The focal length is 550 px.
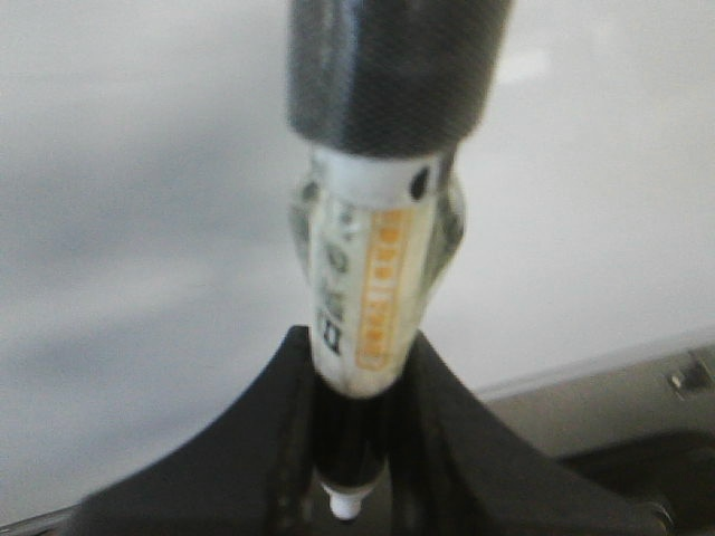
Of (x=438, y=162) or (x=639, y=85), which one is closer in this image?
(x=438, y=162)

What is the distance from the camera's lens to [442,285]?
225 millimetres

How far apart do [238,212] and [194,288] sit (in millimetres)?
39

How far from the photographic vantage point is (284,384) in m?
0.094

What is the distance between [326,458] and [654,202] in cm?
16.3

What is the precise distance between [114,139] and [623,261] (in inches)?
7.94

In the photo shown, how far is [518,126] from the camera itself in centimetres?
16.6

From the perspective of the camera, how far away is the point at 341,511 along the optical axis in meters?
0.106

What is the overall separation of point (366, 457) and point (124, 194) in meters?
0.102

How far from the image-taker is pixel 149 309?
195mm

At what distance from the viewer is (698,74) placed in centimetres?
16.2

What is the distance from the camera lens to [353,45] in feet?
0.176

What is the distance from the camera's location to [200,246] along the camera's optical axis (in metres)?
0.177

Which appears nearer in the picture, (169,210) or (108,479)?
(169,210)

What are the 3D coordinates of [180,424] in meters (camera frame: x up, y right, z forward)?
(-0.089, -0.087, 0.270)

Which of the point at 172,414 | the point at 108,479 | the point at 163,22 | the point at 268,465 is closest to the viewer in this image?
the point at 268,465

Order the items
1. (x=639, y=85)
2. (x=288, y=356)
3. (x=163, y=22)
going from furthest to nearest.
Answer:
(x=639, y=85), (x=163, y=22), (x=288, y=356)

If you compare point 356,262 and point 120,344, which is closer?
point 356,262

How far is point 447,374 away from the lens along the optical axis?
9.8 centimetres

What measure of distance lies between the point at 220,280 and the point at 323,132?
0.138 metres

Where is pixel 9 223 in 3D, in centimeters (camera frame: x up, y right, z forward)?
(0.5, -9.8, 15.6)

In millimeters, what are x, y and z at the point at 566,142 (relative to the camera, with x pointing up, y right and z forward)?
(32, 66, 175)

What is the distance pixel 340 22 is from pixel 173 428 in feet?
0.860
